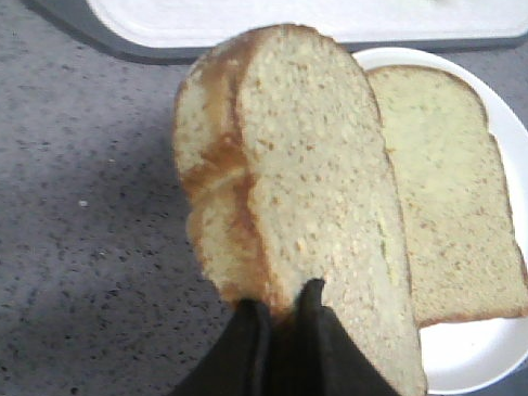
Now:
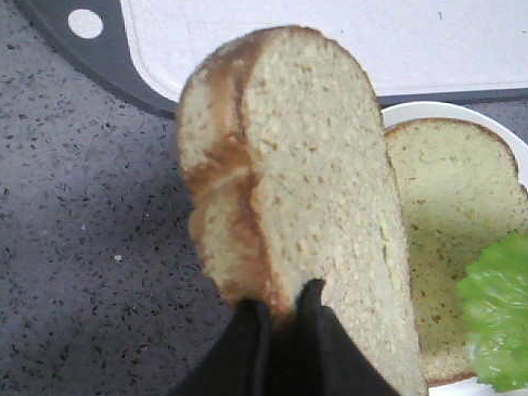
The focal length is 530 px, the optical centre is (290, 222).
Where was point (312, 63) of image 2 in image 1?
moved
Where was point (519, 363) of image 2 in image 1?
moved
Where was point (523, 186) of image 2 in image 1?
[492, 136]
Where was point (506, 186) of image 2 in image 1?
[476, 135]
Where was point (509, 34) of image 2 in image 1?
out of view
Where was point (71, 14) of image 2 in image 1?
out of view
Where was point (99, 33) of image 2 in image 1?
out of view
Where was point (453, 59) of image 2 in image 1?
[424, 6]
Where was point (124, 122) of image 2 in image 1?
[78, 65]
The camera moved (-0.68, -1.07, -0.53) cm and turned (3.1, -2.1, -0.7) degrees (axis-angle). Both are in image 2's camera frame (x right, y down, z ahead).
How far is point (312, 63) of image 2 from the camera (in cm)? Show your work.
Match in image 1: it moved, so can't triangulate
Estimated depth ≈ 14.1 cm
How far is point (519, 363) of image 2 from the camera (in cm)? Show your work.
Match in image 1: it moved, so can't triangulate
Estimated depth ≈ 21.9 cm
